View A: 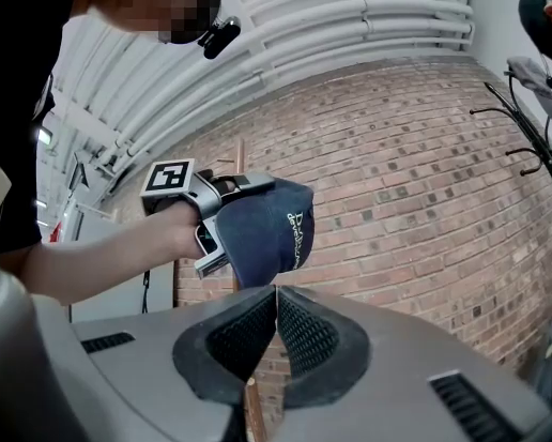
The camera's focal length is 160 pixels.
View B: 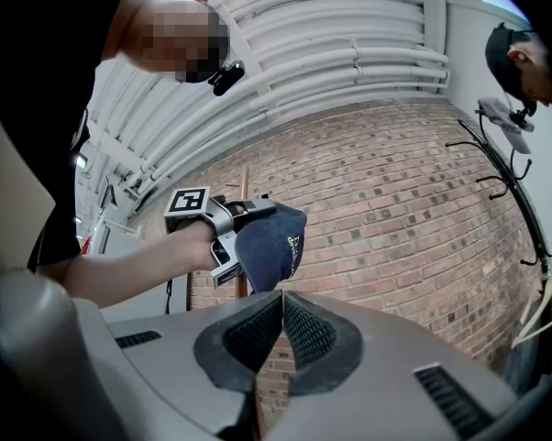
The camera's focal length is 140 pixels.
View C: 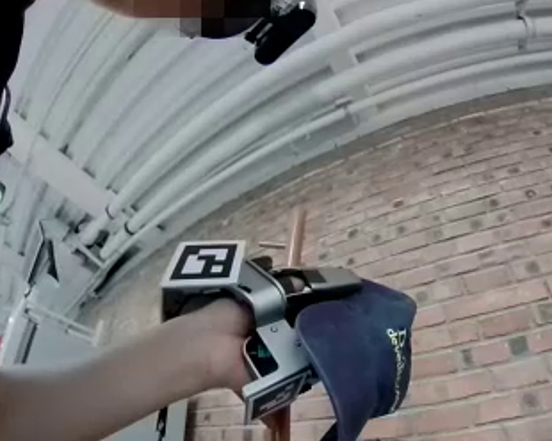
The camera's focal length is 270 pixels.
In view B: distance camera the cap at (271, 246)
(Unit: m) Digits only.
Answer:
0.202
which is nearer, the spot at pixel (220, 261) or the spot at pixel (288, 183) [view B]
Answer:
spot at pixel (220, 261)
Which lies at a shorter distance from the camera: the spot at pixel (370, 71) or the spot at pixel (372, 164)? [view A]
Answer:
spot at pixel (372, 164)
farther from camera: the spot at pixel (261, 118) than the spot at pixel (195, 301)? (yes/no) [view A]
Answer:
Yes
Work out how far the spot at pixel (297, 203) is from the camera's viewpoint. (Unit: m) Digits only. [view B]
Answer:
0.720
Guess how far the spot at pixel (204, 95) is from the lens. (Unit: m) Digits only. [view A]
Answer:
0.937
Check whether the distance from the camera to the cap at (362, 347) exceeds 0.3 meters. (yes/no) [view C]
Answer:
No
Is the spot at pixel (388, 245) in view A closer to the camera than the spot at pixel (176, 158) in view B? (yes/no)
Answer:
Yes
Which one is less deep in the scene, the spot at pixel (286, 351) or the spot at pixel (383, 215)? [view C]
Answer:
spot at pixel (286, 351)
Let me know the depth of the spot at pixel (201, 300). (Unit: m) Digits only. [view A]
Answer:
0.735
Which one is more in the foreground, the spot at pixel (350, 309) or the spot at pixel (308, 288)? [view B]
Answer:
spot at pixel (350, 309)
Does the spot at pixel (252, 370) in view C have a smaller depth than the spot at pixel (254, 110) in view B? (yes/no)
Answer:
Yes
